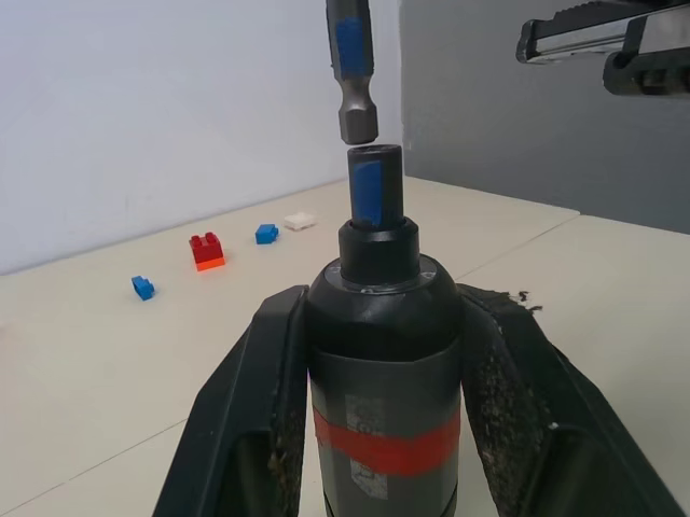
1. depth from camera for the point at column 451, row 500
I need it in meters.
0.100 meters.
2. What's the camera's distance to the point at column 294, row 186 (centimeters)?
75.9 centimeters.
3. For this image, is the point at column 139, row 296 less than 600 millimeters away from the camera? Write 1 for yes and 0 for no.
1
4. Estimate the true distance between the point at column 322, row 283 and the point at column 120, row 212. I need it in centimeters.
60.9 centimeters.
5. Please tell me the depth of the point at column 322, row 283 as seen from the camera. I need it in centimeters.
8.9 centimeters.
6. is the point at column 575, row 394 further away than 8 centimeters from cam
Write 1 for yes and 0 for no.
0
